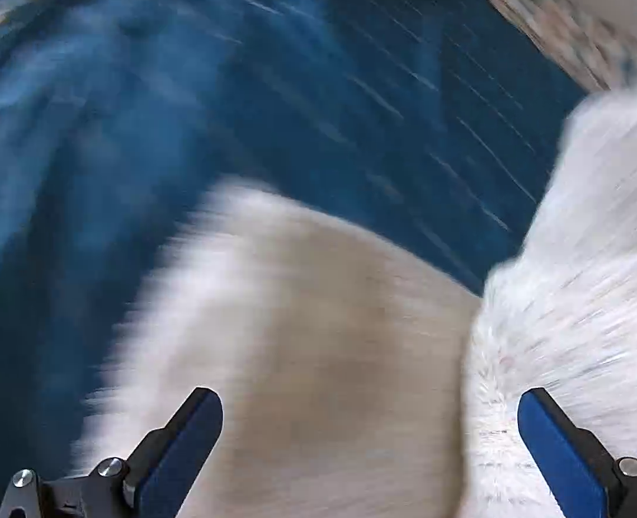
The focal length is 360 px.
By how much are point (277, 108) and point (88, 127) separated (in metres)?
0.135

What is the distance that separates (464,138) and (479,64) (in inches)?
5.79

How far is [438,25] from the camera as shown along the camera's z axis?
0.356m

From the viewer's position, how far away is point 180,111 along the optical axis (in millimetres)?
220

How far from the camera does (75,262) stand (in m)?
0.172

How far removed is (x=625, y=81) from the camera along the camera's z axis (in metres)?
0.549

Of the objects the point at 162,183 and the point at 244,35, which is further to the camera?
the point at 244,35

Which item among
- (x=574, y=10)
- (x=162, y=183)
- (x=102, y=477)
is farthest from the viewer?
(x=574, y=10)

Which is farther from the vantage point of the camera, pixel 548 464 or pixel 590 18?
pixel 590 18

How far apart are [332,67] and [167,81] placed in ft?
0.440

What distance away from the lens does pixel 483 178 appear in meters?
0.289

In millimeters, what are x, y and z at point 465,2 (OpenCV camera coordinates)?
(203, -397, 414)

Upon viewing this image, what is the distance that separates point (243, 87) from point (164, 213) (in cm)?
11.2

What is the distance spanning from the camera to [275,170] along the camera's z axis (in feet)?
0.747

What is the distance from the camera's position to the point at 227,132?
22.6 cm

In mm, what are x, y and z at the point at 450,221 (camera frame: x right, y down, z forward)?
(99, -29, 260)

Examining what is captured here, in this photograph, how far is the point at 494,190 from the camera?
28.9cm

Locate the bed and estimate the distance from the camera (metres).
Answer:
(142, 131), 0.208 metres
